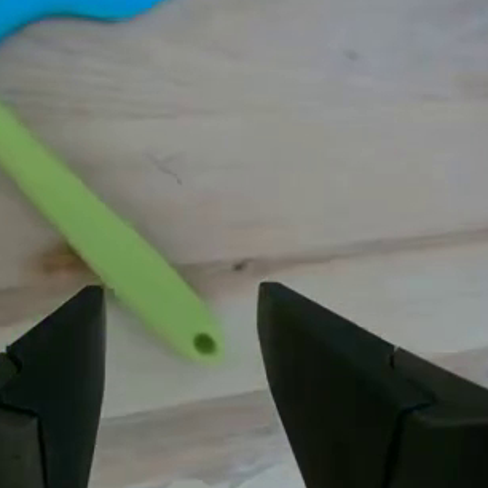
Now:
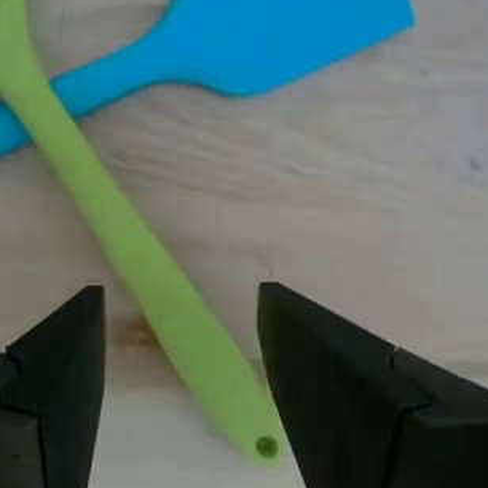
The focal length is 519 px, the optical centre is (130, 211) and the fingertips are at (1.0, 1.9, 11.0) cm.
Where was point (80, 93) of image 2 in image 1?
out of view
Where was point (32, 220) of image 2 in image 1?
out of view
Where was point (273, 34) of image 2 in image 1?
out of view
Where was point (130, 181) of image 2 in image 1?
[28, 115]
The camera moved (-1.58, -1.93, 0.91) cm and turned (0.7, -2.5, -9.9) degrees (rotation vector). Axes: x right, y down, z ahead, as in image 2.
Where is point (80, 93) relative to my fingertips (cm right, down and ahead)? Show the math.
Same point in image 1: out of view, so can't triangulate
Estimated depth ≈ 11.3 cm
Right of the camera = (x − centre x) × depth ÷ focal length = (80 − 130) × 11.3 ÷ 519 = -1.1 cm
Down from the camera = (y − centre y) × depth ÷ focal length = (93 − 211) × 11.3 ÷ 519 = -2.6 cm
Offset = (right, down, depth) − fingertips = (-1.1, -2.6, 11.3) − (1.0, 1.9, 11.0) = (-2.1, -4.5, 0.3) cm
Would closing now pinch that exact spot? no
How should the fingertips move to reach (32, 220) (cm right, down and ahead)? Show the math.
Same point in image 1: out of view, so can't triangulate
Estimated depth ≈ 12.4 cm
Right of the camera = (x − centre x) × depth ÷ focal length = (32 − 130) × 12.4 ÷ 519 = -2.3 cm
Down from the camera = (y − centre y) × depth ÷ focal length = (220 − 211) × 12.4 ÷ 519 = 0.2 cm
Offset = (right, down, depth) − fingertips = (-2.3, 0.2, 12.4) − (1.0, 1.9, 11.0) = (-3.3, -1.7, 1.4) cm
Would closing now pinch that exact spot? no
